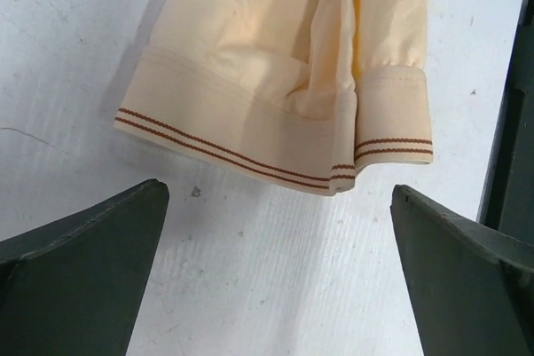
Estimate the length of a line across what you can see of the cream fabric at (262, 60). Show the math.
Real span ≈ 11.5 cm
Edges: (140, 60), (424, 62)
Span in pixels = sqrt((424 - 140)^2 + (62 - 60)^2) = 284 px
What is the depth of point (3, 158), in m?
0.135
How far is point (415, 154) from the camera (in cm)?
14.5
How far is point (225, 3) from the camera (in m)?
0.170
